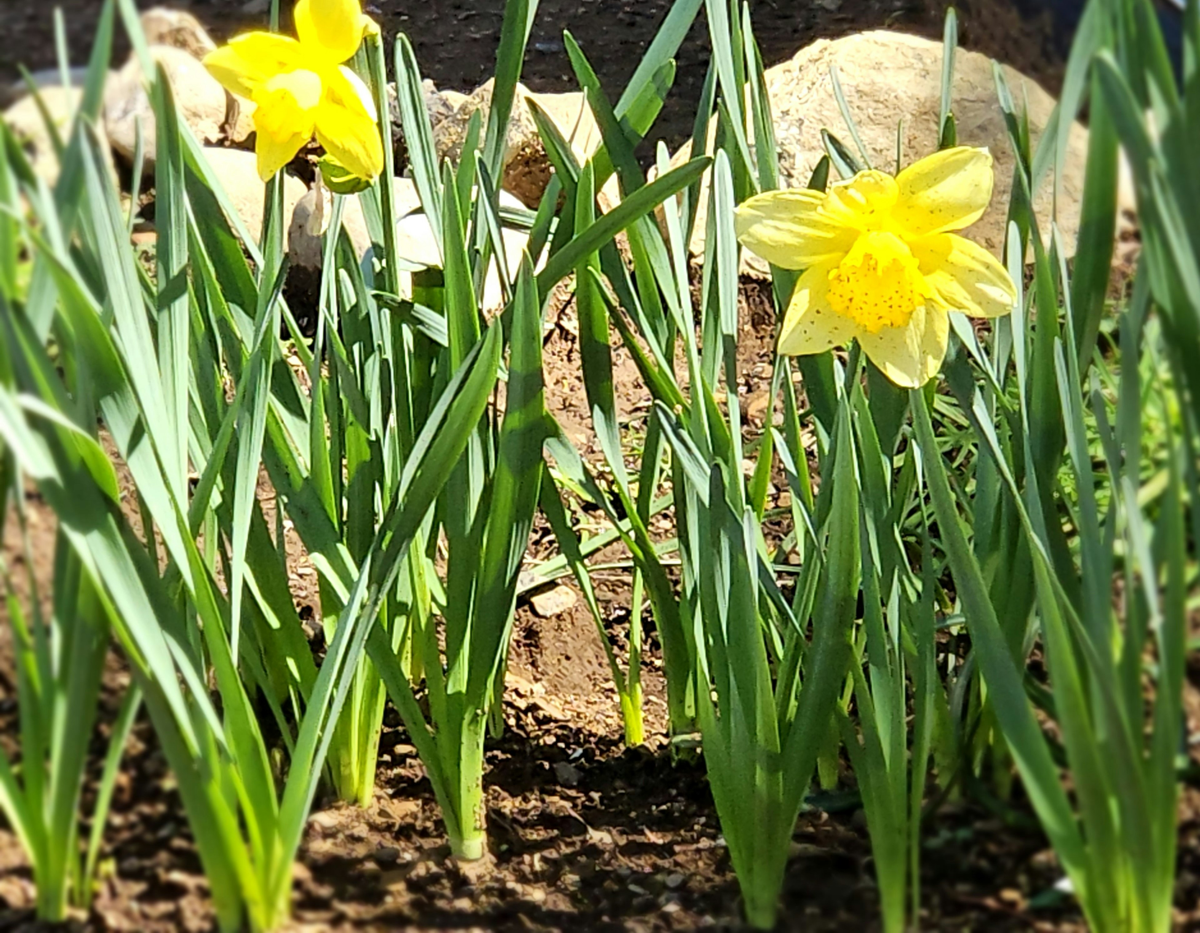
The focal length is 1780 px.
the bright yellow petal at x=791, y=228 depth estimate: 50.2 cm
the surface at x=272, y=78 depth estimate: 51.3 cm
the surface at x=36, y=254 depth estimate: 41.7 cm
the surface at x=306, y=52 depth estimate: 52.0 cm
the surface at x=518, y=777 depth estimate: 67.0 cm
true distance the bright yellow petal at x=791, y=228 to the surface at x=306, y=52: 15.1 cm
